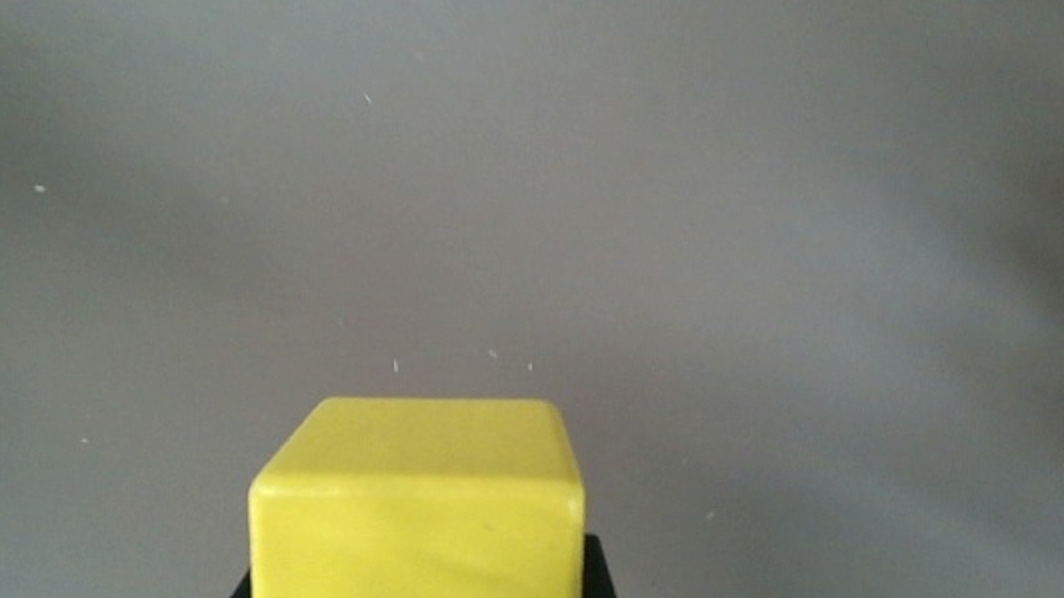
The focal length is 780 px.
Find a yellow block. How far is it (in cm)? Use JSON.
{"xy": [417, 523], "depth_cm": 11.7}
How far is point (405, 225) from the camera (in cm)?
40.8
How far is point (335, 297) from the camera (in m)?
0.420
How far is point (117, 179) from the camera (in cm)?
41.7
